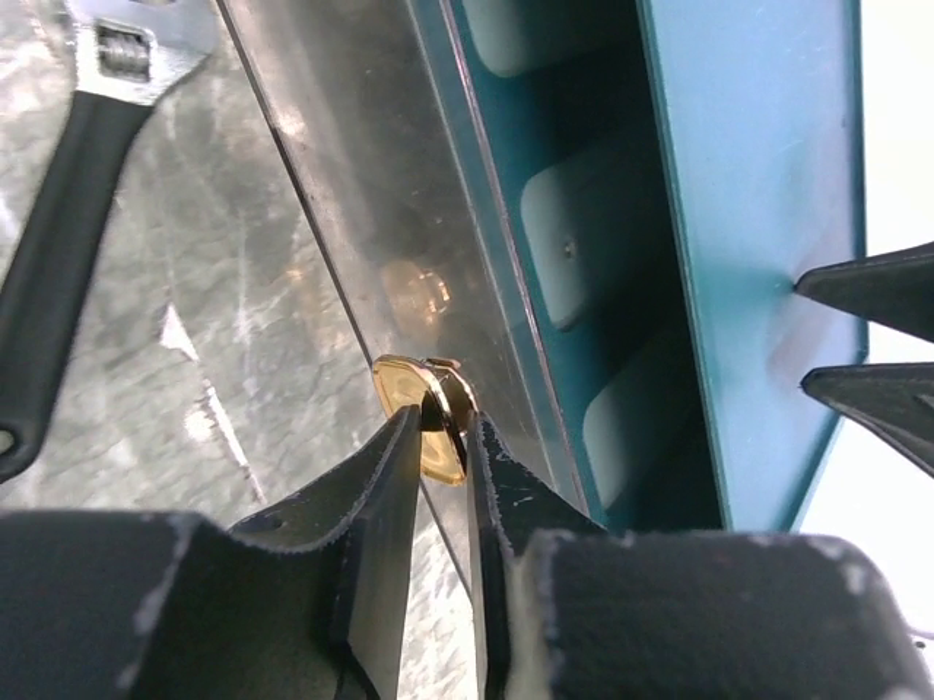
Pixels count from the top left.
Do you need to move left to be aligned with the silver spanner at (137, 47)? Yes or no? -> yes
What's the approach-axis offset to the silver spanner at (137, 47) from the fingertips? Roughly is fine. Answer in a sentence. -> The gripper's remaining advance to be level with the silver spanner at (137, 47) is 13 cm.
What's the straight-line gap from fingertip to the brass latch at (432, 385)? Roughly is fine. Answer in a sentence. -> The brass latch at (432, 385) sits 1 cm from the gripper's fingertips.
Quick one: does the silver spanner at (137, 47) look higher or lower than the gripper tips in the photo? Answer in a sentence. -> The silver spanner at (137, 47) is higher in the photo.
